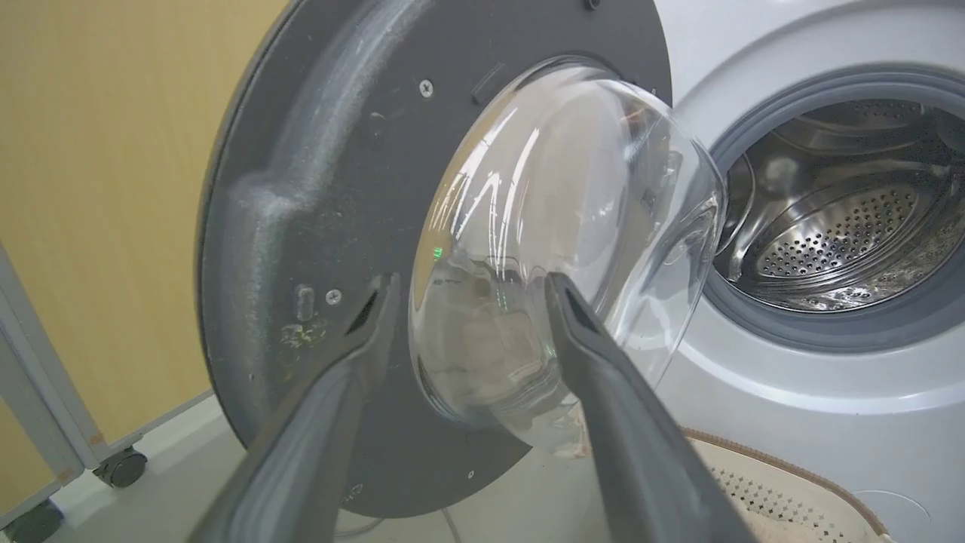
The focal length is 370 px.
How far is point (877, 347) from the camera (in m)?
0.437
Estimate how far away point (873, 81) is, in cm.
36.1
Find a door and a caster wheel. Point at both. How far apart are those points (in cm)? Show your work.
Door: at (301, 189), depth ≈ 15.7 cm
Caster wheel: at (121, 468), depth ≈ 57.9 cm
Gap across the image ≈ 64.2 cm
Depth gap = 57.9 - 15.7 = 42.2 cm
Straight-line distance = √(gap across the image² + depth gap²) = √(64.2² + 42.2²) = 76.8 cm
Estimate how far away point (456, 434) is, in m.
0.289
